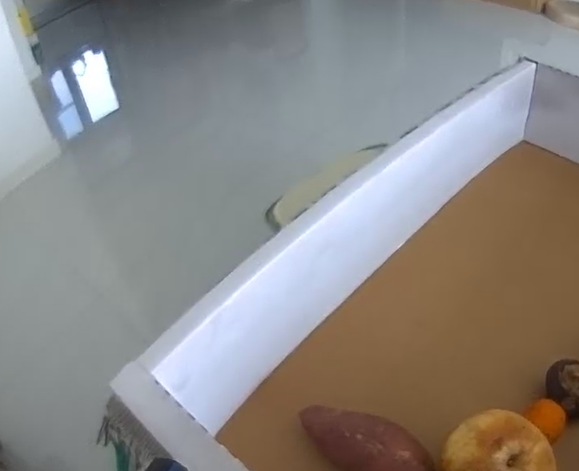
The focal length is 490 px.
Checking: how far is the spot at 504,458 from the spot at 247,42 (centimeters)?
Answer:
242.8 cm
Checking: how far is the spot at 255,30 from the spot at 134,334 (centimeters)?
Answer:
189.3 cm
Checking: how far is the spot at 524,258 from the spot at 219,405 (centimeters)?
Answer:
26.7 cm
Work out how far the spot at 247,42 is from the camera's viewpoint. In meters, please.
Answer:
2.359 m
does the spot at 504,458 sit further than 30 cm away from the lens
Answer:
no
